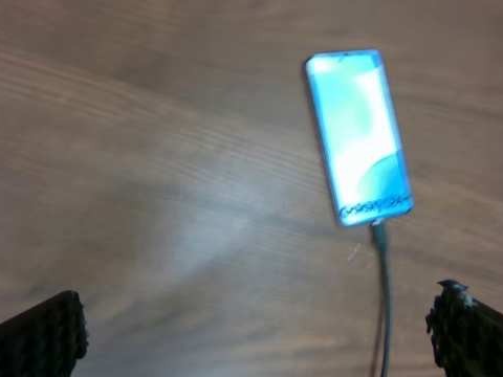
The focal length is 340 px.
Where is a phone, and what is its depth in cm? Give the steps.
Position in the image: (369, 183)
Edges: (341, 52), (377, 218)
Apparent size = √((377 - 341)² + (218 - 52)²) = 170 px
True size ≈ 15.7 cm
Distance = focal length · true size / apparent size = 340 · 15.7 / 170 = 31.4 cm
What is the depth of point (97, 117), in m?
0.266
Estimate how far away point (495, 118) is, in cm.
36.1
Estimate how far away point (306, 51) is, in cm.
31.8
